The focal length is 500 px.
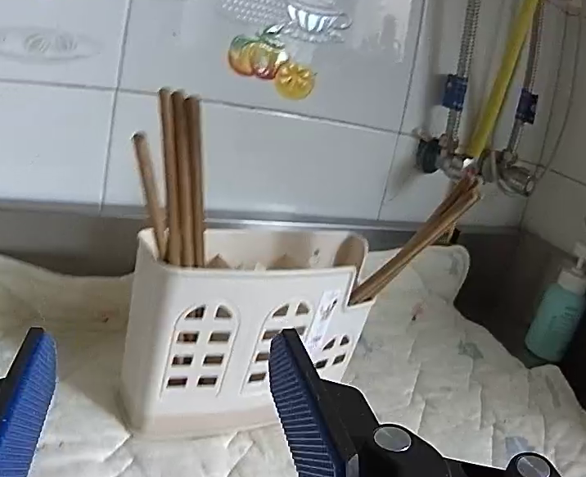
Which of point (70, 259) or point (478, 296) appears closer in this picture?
point (70, 259)

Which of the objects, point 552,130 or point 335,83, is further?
point 552,130

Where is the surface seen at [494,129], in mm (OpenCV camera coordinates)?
(278, -138, 632)

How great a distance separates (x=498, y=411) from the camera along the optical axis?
479 mm

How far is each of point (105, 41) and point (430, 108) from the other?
0.39m

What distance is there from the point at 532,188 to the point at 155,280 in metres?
0.53

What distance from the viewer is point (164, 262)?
0.30m

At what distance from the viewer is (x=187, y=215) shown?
10.97 inches

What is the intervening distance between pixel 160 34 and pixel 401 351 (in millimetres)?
419

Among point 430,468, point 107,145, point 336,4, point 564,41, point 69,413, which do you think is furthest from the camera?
point 564,41

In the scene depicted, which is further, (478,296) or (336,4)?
(478,296)

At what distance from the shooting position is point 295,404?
0.10 meters

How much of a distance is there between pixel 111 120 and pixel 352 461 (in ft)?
1.34

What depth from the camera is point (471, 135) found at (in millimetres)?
645

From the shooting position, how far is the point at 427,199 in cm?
65.5

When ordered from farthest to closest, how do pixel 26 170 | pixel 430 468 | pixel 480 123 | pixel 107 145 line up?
pixel 480 123, pixel 107 145, pixel 26 170, pixel 430 468

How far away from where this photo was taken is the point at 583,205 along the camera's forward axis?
684mm

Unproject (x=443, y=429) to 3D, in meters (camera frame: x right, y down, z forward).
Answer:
(0.149, 0.176, 0.439)

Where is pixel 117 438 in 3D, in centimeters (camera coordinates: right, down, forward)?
(-11.9, 14.6, 32.7)

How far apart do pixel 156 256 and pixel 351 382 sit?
0.877 ft

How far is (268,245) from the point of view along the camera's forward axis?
39.9 centimetres

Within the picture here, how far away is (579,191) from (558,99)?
5.82 inches

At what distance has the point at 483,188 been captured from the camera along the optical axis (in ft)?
2.30
